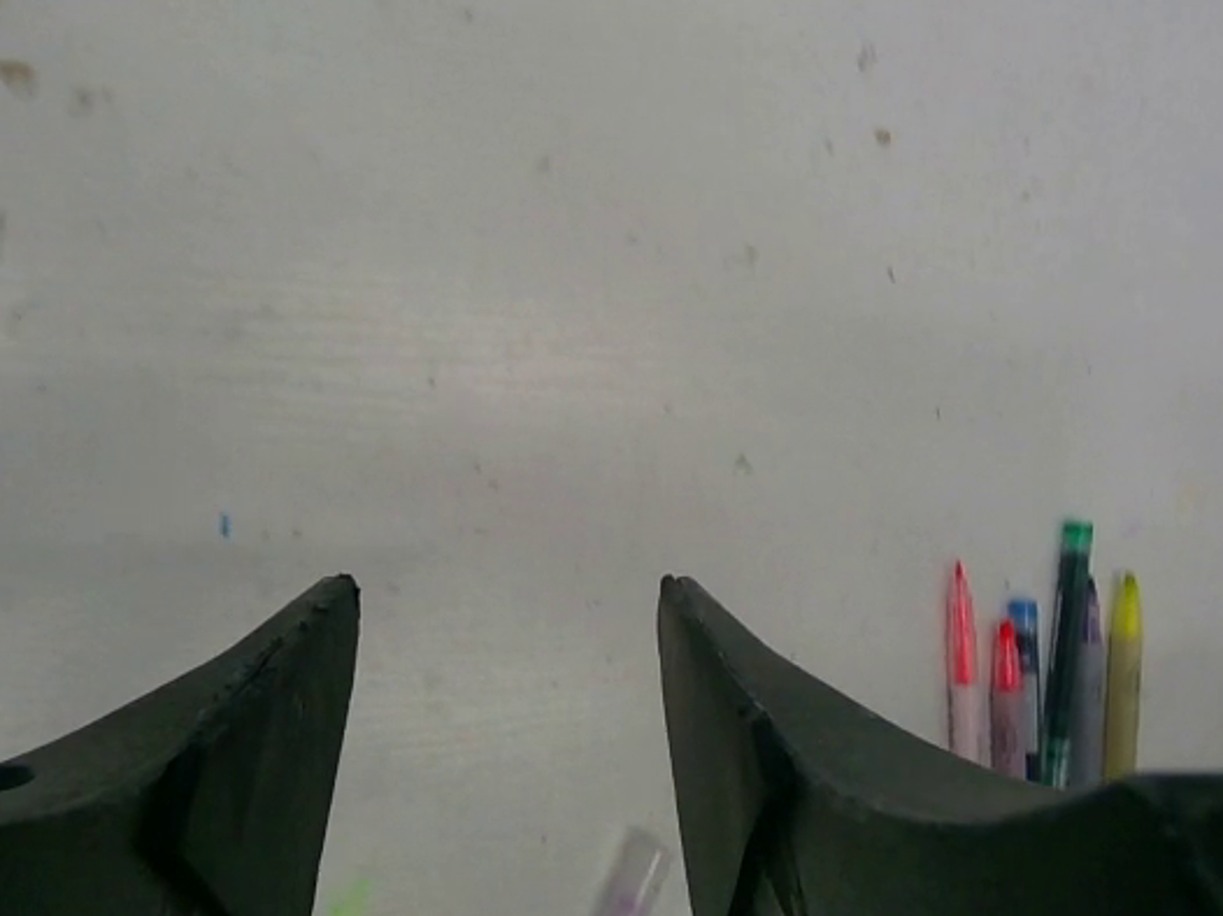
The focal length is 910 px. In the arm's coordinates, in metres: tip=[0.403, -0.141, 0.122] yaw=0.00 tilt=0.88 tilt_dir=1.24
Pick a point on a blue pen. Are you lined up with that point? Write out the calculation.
Blue pen: at (1021, 607)
Where the gripper would land, going straight down: (381, 519)
Gap right in the image ≈ 0.240 m
Gap up in the image ≈ -0.044 m
Image right, in the arm's axes = (cos(yaw), sin(yaw)) = (cos(0.00), sin(0.00)) = (1.000, 0.000)
Image up, in the arm's axes = (-sin(yaw), cos(yaw)) = (0.000, 1.000)
Move = gap right × image right + gap up × image up = 0.240 × (1.000, 0.000) + (-0.044) × (0.000, 1.000) = (0.240, -0.044) m
Target = tip + move = (0.403, -0.141) + (0.240, -0.044) = (0.643, -0.185) m
Length of the move = √(0.240² + (-0.044)²) = 0.244 m
Lined up (within 0.02 m)? 0.244 ≥ 0.02, so no
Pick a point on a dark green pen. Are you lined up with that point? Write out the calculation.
Dark green pen: at (1073, 573)
Where the gripper would land, going straight down: (381, 519)
Gap right in the image ≈ 0.267 m
Gap up in the image ≈ -0.032 m
Image right, in the arm's axes = (cos(yaw), sin(yaw)) = (cos(0.00), sin(0.00)) = (1.000, 0.000)
Image up, in the arm's axes = (-sin(yaw), cos(yaw)) = (0.000, 1.000)
Move = gap right × image right + gap up × image up = 0.267 × (1.000, 0.000) + (-0.032) × (0.000, 1.000) = (0.267, -0.032) m
Target = tip + move = (0.403, -0.141) + (0.267, -0.032) = (0.670, -0.173) m
Length of the move = √(0.267² + (-0.032)²) = 0.269 m
Lined up (within 0.02 m)? 0.269 ≥ 0.02, so no
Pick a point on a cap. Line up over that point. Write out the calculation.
Cap: at (633, 884)
Where the gripper would land, going straight down: (381, 519)
Gap right in the image ≈ 0.079 m
Gap up in the image ≈ -0.120 m
Image right, in the arm's axes = (cos(yaw), sin(yaw)) = (cos(0.00), sin(0.00)) = (1.000, 0.000)
Image up, in the arm's axes = (-sin(yaw), cos(yaw)) = (0.000, 1.000)
Move = gap right × image right + gap up × image up = 0.079 × (1.000, 0.000) + (-0.120) × (0.000, 1.000) = (0.079, -0.120) m
Target = tip + move = (0.403, -0.141) + (0.079, -0.120) = (0.482, -0.261) m
Length of the move = √(0.079² + (-0.120)²) = 0.144 m
Already lined up (within 0.02 m)? 0.144 ≥ 0.02, so no
